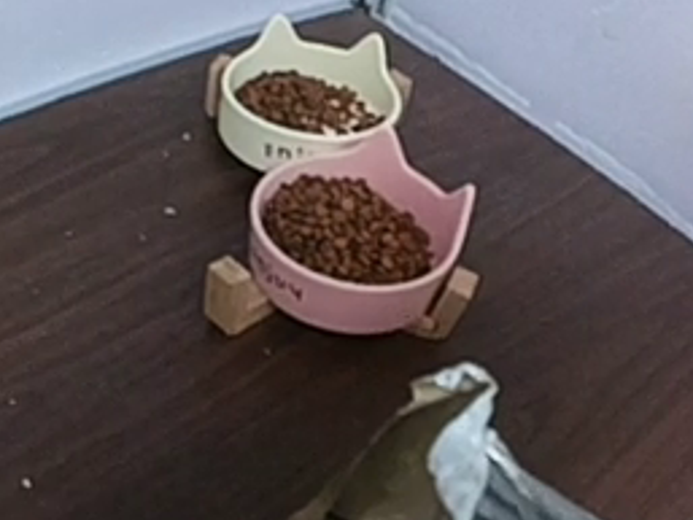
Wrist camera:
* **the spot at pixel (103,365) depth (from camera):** 49.7 cm.
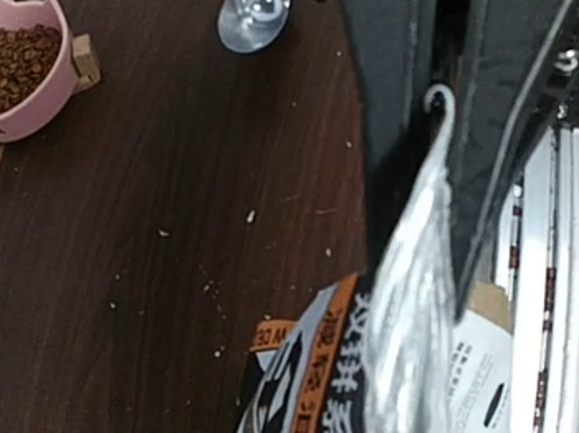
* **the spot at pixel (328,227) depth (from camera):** 40.8 cm.
